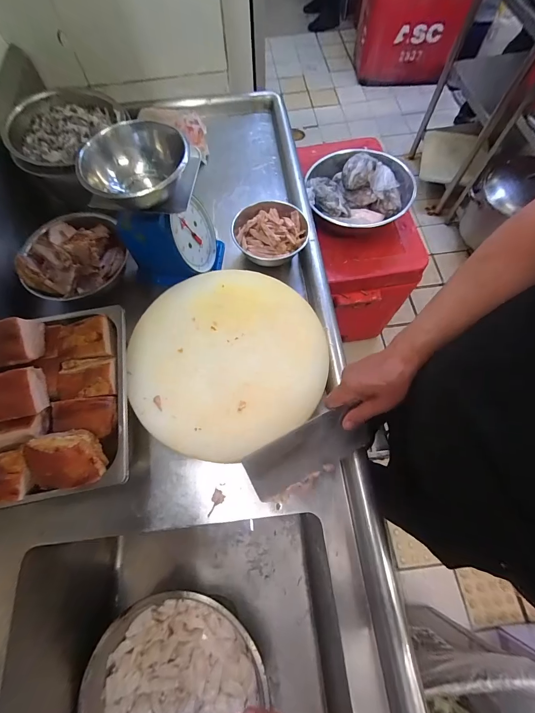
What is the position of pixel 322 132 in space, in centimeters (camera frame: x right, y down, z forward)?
(40.4, -167.5, 227.4)

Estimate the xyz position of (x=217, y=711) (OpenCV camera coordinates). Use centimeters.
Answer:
(-10.4, 72.2, 63.3)

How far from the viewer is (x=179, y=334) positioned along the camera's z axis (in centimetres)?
57.2

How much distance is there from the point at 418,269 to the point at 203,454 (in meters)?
0.941

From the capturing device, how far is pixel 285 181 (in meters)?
0.844

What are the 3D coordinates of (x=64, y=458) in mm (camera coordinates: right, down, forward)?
(-291, 146, 434)

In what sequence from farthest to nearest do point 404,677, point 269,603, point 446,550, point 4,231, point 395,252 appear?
point 395,252 > point 269,603 > point 4,231 > point 446,550 > point 404,677

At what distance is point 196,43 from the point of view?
837 mm

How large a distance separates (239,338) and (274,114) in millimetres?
795

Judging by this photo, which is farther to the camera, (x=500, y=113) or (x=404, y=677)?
(x=500, y=113)

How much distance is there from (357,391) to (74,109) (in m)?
0.885

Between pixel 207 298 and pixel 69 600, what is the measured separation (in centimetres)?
83.4

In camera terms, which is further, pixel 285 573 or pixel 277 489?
pixel 285 573

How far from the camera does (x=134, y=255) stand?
0.654 m

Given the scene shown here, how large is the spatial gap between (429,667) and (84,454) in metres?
0.852

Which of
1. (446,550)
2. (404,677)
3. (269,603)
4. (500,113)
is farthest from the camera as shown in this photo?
(500,113)

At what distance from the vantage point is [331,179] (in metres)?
1.071

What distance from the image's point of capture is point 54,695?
67.2 cm

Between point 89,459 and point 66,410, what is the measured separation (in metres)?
0.103

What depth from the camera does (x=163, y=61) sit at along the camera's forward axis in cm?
85.3

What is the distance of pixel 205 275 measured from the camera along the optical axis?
61.3cm

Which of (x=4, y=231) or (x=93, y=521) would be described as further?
(x=4, y=231)

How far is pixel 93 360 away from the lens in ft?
1.741
